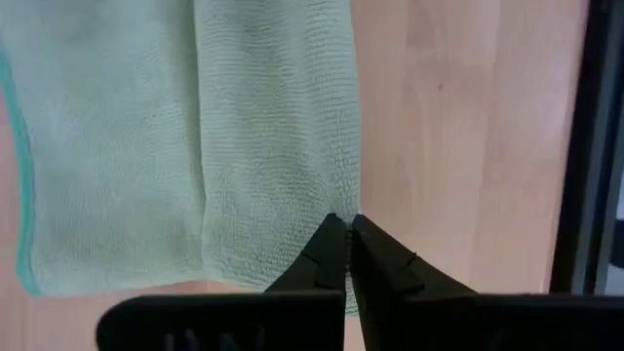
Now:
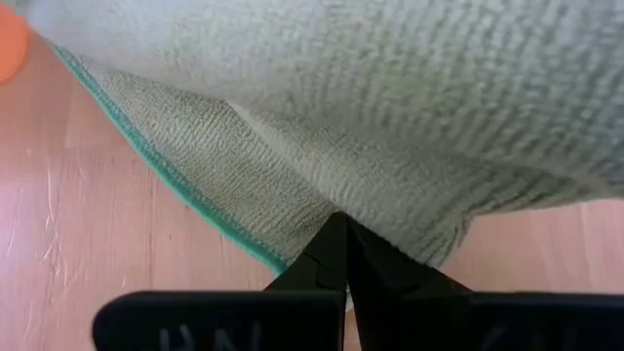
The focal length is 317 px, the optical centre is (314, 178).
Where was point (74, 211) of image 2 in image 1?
out of view
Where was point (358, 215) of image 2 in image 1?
moved
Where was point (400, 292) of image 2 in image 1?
on the gripper
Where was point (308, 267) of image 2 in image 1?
on the gripper
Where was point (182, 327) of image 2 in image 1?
on the gripper
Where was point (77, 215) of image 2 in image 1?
out of view
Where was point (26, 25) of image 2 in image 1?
out of view
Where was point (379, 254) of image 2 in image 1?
on the gripper
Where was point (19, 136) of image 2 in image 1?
out of view
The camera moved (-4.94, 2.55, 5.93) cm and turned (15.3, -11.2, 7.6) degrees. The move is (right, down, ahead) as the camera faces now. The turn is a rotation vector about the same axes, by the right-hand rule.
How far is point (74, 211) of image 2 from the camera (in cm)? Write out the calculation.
Match in image 1: out of view, so can't triangulate
Estimated depth ≈ 12.3 cm
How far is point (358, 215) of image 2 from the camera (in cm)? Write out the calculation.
Match in image 1: it moved, so can't triangulate
Estimated depth ≈ 9.8 cm
